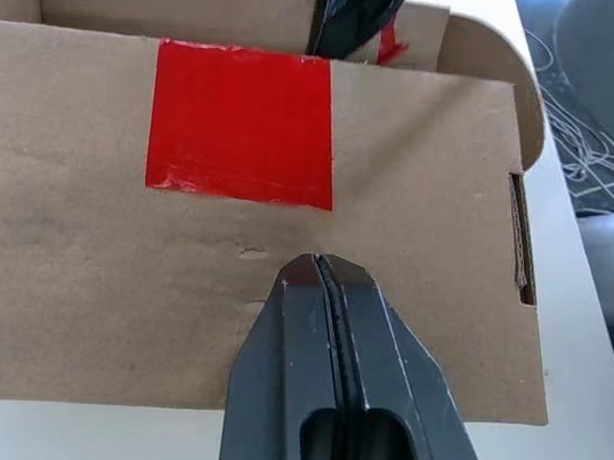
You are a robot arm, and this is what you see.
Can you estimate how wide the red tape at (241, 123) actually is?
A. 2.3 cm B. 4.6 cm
B

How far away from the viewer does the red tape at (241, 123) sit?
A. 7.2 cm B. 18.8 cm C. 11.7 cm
C

